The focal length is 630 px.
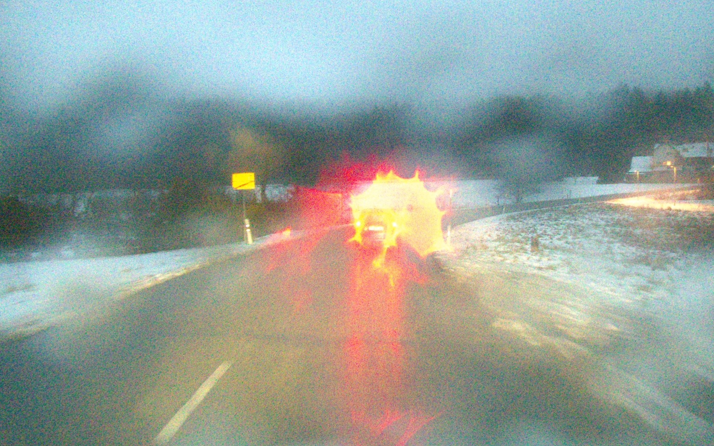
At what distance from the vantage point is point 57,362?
20.9 ft

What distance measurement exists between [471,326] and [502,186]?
209 ft

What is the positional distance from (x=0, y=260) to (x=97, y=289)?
2507 cm

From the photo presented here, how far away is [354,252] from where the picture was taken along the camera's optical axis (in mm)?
21645

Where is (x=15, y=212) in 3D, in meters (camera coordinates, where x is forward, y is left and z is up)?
(39.64, 21.42, 0.62)

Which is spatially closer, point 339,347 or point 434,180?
point 339,347

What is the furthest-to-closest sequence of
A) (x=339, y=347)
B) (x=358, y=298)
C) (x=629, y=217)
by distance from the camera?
(x=629, y=217), (x=358, y=298), (x=339, y=347)

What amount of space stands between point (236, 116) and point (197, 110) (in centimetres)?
148

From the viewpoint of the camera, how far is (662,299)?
1160cm

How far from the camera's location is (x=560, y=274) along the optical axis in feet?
52.3

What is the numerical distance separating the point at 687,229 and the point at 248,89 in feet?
53.3

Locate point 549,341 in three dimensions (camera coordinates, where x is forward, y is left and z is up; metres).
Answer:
(8.02, -2.47, -1.44)

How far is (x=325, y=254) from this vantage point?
2124 cm

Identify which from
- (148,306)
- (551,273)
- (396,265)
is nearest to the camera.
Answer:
(148,306)

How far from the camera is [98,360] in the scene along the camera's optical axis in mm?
6591

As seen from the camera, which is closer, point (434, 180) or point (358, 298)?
point (358, 298)

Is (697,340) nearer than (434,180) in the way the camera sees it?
Yes

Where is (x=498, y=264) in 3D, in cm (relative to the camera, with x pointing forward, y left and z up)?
(1777, -402, -113)

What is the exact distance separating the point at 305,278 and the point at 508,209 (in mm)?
59560

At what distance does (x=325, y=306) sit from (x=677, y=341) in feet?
16.7

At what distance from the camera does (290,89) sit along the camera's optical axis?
2451 cm

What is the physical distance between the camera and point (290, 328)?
28.1 ft

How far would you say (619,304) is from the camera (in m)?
10.6
